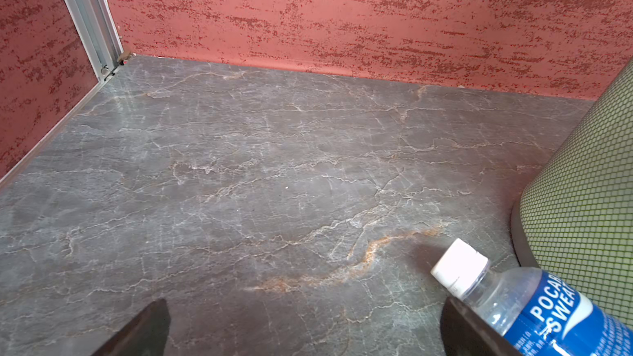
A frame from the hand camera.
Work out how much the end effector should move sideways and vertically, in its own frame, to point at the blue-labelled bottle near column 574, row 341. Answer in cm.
right by 13; down by 4

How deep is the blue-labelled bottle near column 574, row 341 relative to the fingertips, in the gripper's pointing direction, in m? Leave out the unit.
0.02

